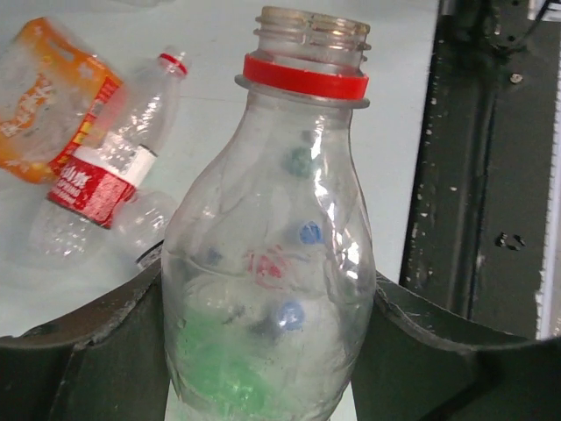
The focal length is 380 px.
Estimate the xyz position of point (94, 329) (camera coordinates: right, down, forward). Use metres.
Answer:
(-0.038, 0.024, 0.075)

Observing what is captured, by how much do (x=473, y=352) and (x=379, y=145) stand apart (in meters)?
0.345

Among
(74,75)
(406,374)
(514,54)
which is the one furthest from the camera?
(514,54)

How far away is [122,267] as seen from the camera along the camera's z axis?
1.211ft

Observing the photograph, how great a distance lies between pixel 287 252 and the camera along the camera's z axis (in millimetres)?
87

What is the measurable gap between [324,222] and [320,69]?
0.111ft

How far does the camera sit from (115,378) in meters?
0.078

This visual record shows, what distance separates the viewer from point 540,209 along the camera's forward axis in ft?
1.169

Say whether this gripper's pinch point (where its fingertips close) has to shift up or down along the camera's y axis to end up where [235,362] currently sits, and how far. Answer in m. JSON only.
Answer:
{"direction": "down", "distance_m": 0.020}

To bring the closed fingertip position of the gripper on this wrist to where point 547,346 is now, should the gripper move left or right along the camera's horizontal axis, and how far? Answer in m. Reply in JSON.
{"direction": "right", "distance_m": 0.037}

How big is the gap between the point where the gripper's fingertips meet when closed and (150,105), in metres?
0.253

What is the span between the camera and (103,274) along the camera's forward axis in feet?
1.209

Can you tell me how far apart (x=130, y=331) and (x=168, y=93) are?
0.311 meters

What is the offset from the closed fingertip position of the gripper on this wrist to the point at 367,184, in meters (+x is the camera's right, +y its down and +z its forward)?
(0.092, -0.043, 0.224)

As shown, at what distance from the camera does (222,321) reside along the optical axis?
91 mm

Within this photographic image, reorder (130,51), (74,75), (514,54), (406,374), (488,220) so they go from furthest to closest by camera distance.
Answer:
(130,51) > (514,54) > (488,220) > (74,75) > (406,374)

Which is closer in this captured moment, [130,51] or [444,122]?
[444,122]

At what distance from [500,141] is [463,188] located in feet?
0.193

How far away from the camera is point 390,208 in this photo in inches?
14.49

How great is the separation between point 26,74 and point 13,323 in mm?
244

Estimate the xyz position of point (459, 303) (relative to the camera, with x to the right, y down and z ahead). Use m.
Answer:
(0.164, 0.085, 0.348)

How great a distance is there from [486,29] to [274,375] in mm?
423

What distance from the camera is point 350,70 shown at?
3.25 inches

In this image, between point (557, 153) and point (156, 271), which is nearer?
point (156, 271)

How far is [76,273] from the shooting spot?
37.1 centimetres

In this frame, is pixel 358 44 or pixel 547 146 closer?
pixel 358 44

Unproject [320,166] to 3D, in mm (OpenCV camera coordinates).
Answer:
(9, -10, 87)
